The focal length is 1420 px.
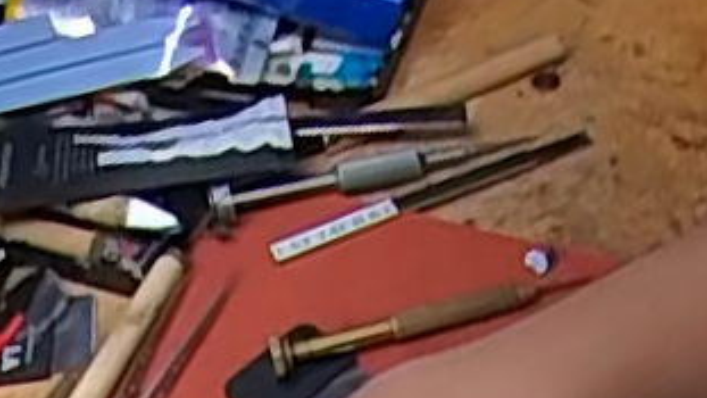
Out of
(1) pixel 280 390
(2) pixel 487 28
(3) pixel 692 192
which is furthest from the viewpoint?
(2) pixel 487 28

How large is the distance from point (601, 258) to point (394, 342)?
78 millimetres

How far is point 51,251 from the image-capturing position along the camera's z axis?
0.517 metres

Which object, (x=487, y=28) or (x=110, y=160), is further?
(x=487, y=28)

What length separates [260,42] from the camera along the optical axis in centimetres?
57.5

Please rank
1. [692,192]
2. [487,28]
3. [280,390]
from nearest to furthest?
[280,390] → [692,192] → [487,28]

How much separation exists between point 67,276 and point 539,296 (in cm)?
17.1

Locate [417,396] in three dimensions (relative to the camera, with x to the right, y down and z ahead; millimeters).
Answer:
(16, 51, 373)

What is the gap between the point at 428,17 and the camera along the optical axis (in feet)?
1.922

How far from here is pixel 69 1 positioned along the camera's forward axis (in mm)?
575

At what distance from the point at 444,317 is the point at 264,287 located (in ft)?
0.218

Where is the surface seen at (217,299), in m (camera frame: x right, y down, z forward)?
(-0.048, 0.035, 0.493)

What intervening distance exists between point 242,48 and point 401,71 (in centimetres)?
6.5

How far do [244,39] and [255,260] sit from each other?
0.361 ft

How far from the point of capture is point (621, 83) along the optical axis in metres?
0.547

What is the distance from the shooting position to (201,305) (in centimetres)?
49.0

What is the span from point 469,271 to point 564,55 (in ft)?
0.382

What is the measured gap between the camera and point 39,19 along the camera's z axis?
1.857ft

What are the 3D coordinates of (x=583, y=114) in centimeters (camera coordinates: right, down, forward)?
(8.5, -3.2, 53.9)

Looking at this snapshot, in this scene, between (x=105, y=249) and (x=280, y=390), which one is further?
(x=105, y=249)

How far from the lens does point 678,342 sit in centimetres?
38.2

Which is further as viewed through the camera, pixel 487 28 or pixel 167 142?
pixel 487 28

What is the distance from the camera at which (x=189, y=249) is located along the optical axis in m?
0.506
